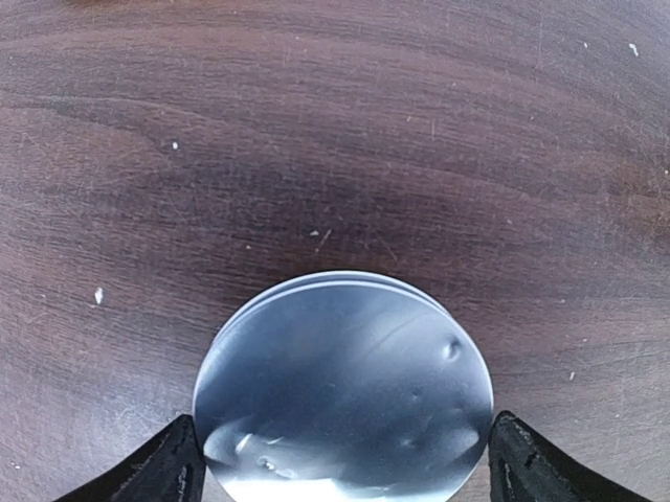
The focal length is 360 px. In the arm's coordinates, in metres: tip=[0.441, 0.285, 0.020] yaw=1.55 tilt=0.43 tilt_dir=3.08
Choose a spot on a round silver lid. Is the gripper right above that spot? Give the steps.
Round silver lid: pixel (342, 387)
Spot straight below the gripper: (345, 438)
Gap right in the image: about -0.001 m
Gap up in the image: about 0.022 m
Image right, in the arm's axes = (cos(yaw), sin(yaw)) = (cos(1.55), sin(1.55)) = (0.021, 1.000)
Image up, in the arm's axes = (-sin(yaw), cos(yaw)) = (-1.000, 0.021)
Move = gap right * image right + gap up * image up = -0.001 * (0.021, 1.000) + 0.022 * (-1.000, 0.021) = (-0.022, -0.001) m
New position = tip + move = (0.441, 0.285) + (-0.022, -0.001) = (0.419, 0.284) m
Length of the move = sqrt((-0.022)^2 + (-0.001)^2) = 0.022 m
Lined up (within 0.02 m)? 0.022 >= 0.02, so no
